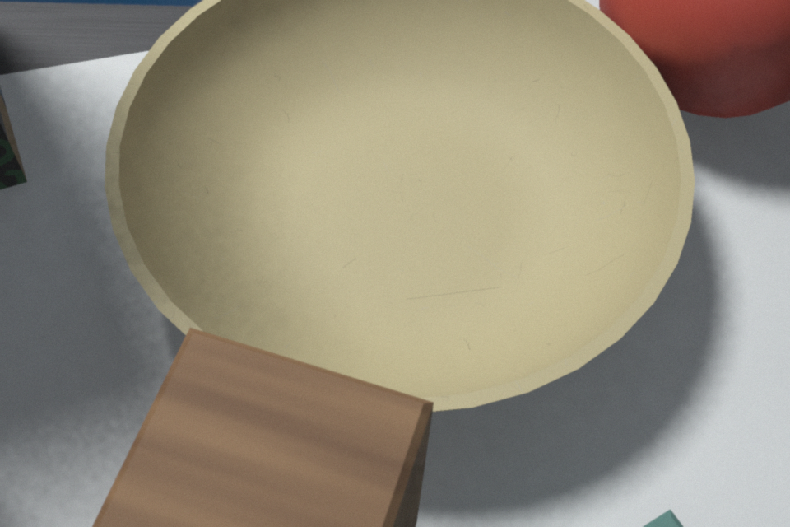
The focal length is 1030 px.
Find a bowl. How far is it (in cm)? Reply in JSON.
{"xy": [402, 186], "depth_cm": 25.5}
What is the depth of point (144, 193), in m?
0.23
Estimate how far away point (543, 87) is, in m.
0.26
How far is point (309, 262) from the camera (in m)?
0.24
